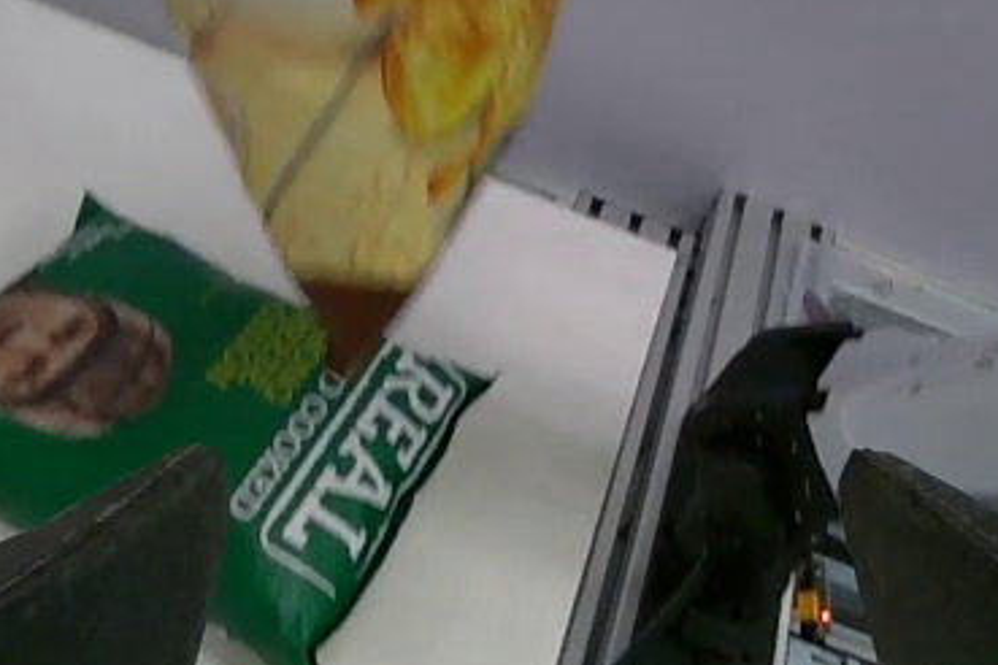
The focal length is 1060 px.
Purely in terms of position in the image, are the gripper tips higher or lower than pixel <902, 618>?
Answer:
Higher
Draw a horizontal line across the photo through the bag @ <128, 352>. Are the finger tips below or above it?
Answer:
Below
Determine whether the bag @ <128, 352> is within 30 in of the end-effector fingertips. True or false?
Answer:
True
